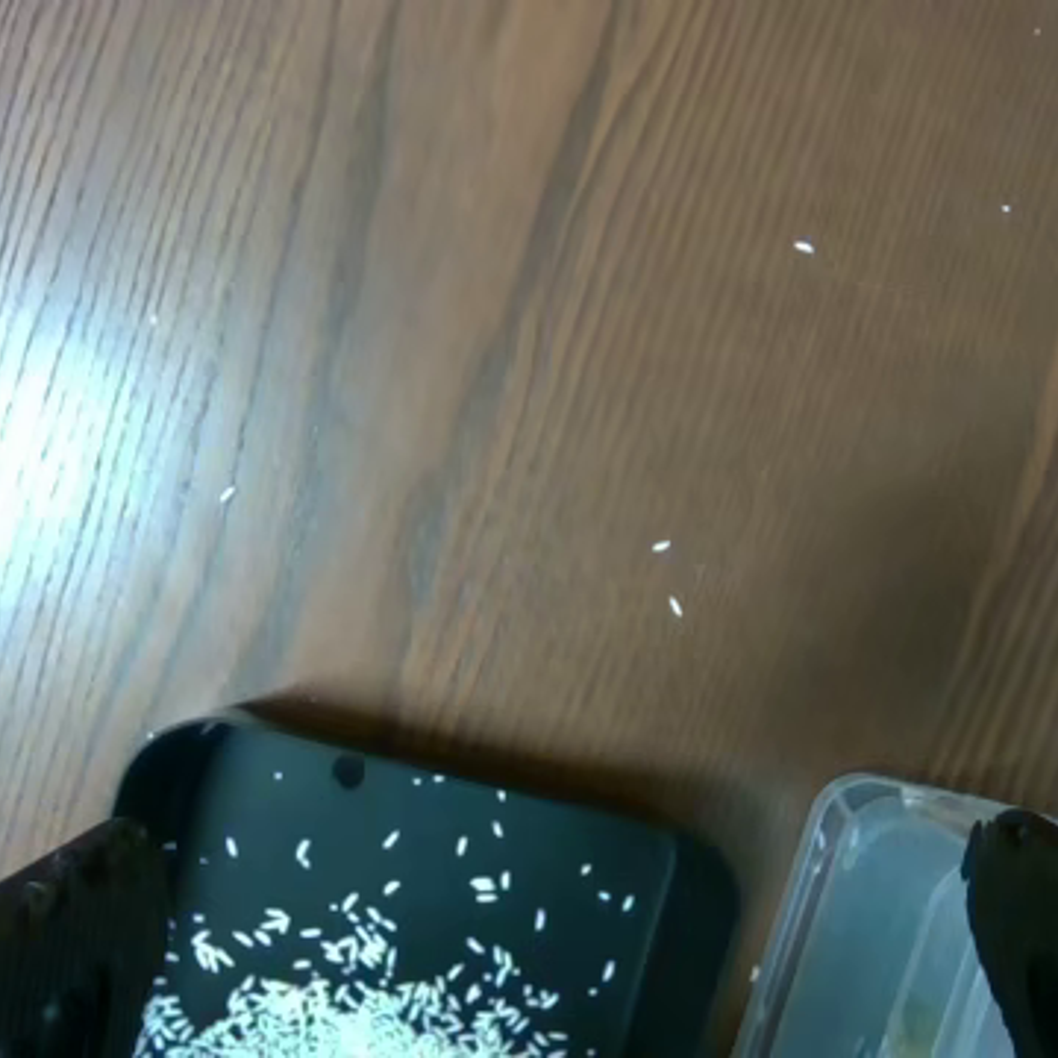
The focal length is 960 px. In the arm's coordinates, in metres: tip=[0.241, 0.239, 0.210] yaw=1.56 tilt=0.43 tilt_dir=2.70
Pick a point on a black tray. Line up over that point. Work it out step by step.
Black tray: at (407, 880)
Where the gripper would land: (428, 589)
Gap right in the image ≈ -0.007 m
Gap up in the image ≈ -0.095 m
Image right, in the arm's axes = (cos(yaw), sin(yaw)) = (cos(1.56), sin(1.56)) = (0.011, 1.000)
Image up, in the arm's axes = (-sin(yaw), cos(yaw)) = (-1.000, 0.011)
Move = gap right × image right + gap up × image up = -0.007 × (0.011, 1.000) + (-0.095) × (-1.000, 0.011) = (0.095, -0.008) m
New position = tip + move = (0.241, 0.239) + (0.095, -0.008) = (0.336, 0.231) m
Distance to move = √(0.095² + (-0.008)²) = 0.095 m
Lined up to begin with (within 0.02 m)? 0.095 ≥ 0.02, so no
